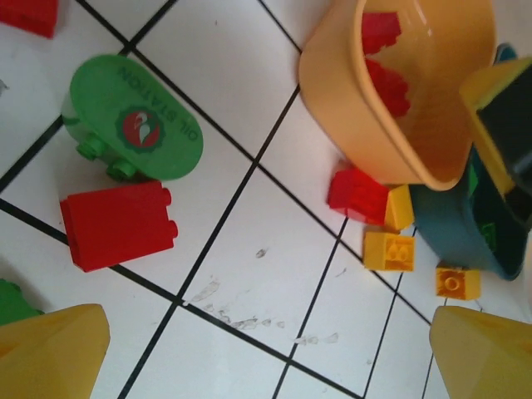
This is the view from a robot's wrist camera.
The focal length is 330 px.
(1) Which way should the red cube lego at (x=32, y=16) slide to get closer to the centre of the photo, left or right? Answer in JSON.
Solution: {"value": "right"}
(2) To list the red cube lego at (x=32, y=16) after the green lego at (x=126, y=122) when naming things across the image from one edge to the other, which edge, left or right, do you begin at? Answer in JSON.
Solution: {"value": "right"}
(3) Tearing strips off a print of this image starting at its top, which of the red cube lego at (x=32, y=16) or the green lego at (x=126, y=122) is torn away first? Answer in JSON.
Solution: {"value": "the red cube lego"}
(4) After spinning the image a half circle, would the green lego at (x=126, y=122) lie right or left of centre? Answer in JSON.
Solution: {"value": "right"}
